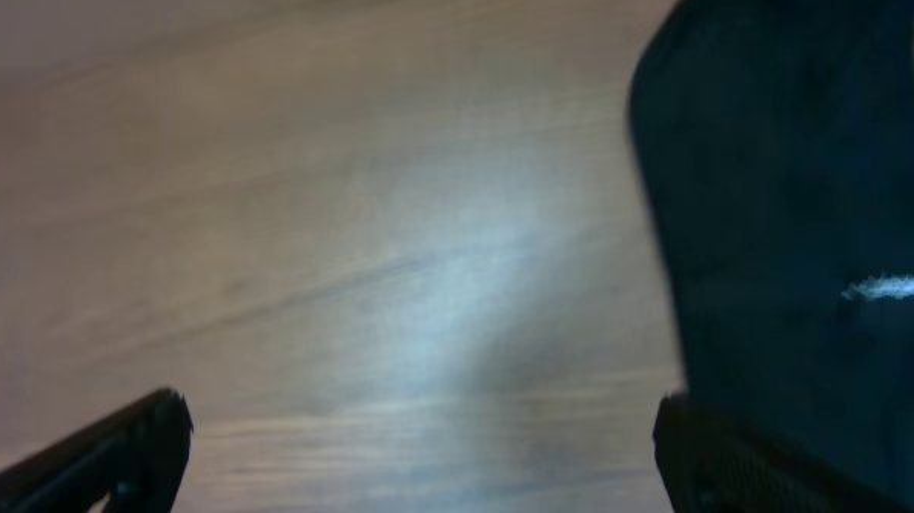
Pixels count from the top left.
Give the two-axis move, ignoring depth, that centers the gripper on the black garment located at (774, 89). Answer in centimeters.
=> Right: 27.8 cm; up: 1.3 cm
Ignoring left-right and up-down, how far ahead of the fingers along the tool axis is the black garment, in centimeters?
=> 33.3 cm
